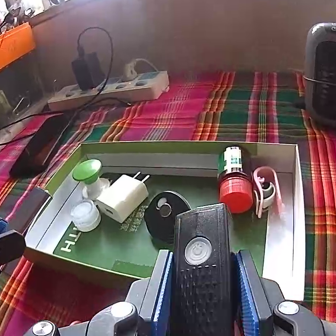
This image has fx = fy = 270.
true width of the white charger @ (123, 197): 4.8 centimeters
